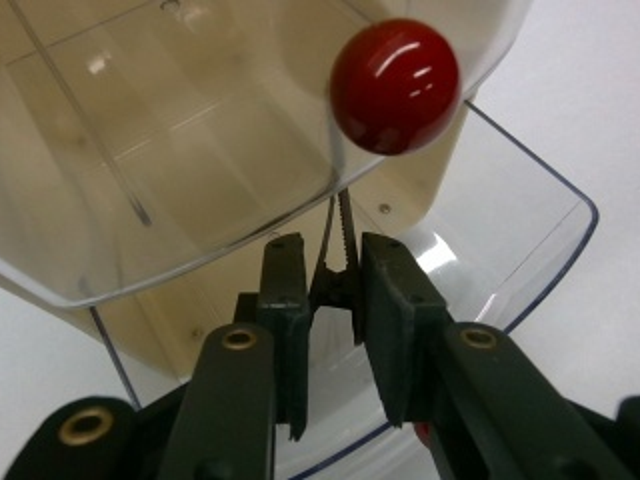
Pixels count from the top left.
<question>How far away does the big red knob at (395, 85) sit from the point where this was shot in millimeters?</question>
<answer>Approx. 56mm.</answer>
